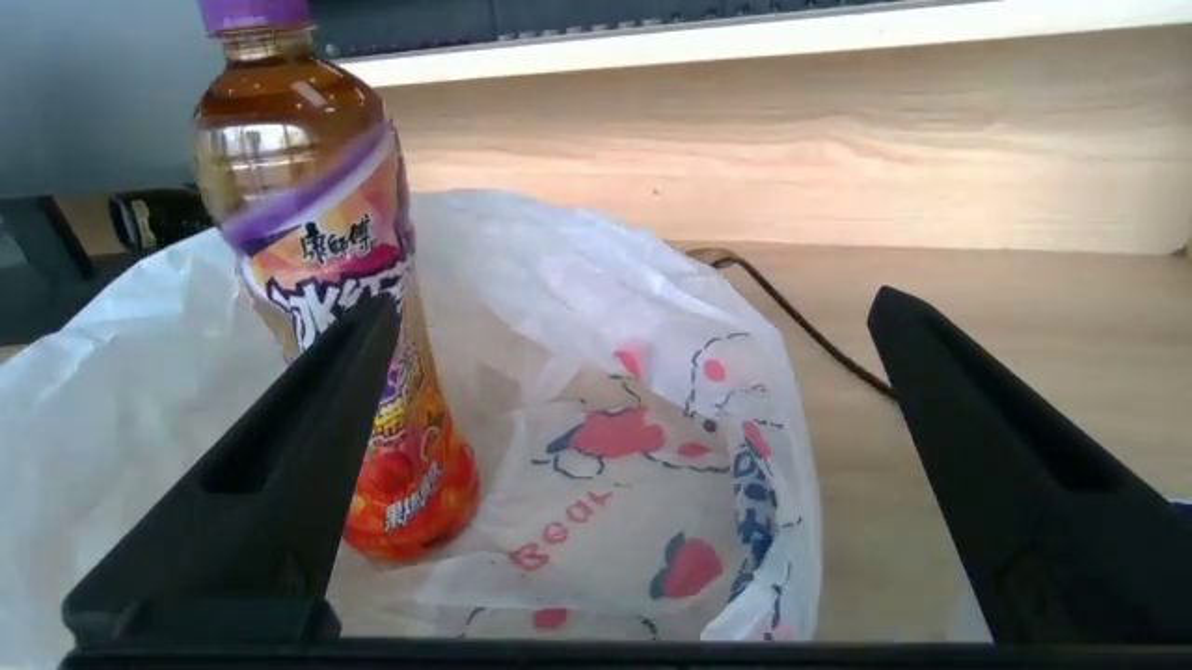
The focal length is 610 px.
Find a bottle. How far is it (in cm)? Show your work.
Pixel: (300, 164)
Edge pixels: (252, 296), (413, 250)
Span in the image = sqrt((413 - 252)**2 + (296 - 250)**2) = 167 px
Actual span ~ 5.5 cm
Depth = focal length * actual span / span in the image = 610 * 5.5 / 167 = 20.1 cm
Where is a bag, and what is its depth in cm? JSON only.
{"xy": [639, 538], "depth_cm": 26.0}
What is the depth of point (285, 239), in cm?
19.2
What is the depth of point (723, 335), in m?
0.29
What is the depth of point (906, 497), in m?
0.27
